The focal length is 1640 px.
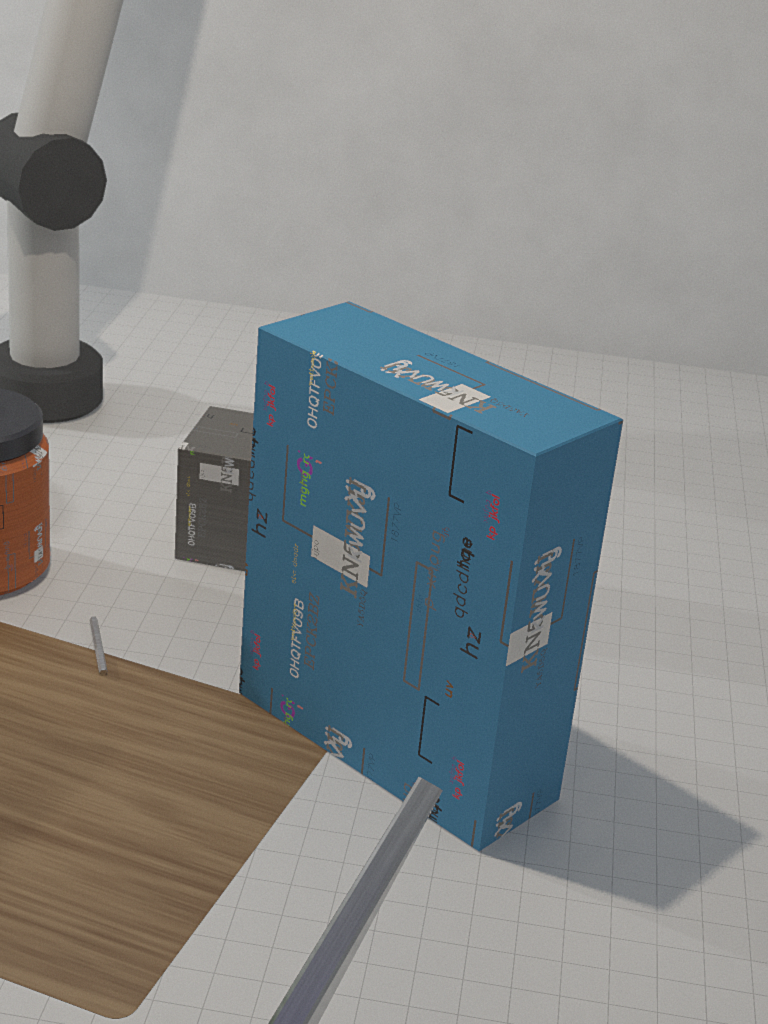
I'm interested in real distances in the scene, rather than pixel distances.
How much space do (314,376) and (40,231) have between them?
1.291 feet

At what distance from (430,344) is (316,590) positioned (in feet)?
0.421

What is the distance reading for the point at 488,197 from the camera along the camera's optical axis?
1.259m

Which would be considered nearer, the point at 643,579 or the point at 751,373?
the point at 643,579

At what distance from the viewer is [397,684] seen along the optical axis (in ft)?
2.480

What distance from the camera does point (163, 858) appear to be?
728mm

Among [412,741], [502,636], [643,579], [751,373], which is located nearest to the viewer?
[502,636]

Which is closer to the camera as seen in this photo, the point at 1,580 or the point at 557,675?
the point at 557,675

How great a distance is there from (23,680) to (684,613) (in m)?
0.379

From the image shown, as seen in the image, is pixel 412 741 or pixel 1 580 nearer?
pixel 412 741

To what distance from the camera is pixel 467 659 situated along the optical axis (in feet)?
2.356

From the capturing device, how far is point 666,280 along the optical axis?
126.9cm

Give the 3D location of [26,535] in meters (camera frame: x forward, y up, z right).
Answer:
(0.898, -0.013, -0.195)

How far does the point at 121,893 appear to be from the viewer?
706 mm

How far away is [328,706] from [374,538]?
104 mm

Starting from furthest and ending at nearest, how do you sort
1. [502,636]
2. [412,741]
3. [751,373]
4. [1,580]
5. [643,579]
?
1. [751,373]
2. [643,579]
3. [1,580]
4. [412,741]
5. [502,636]

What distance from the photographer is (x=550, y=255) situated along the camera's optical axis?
1273mm

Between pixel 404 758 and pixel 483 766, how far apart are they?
0.051 metres

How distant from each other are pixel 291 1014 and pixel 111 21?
77.3 cm

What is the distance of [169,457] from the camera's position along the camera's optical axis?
1.078m

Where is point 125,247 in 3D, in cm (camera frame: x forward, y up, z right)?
(132.0, 21.3, -20.8)

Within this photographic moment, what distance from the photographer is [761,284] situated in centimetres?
125.9

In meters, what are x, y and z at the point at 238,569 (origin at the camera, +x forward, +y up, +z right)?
(0.955, -0.033, -0.085)
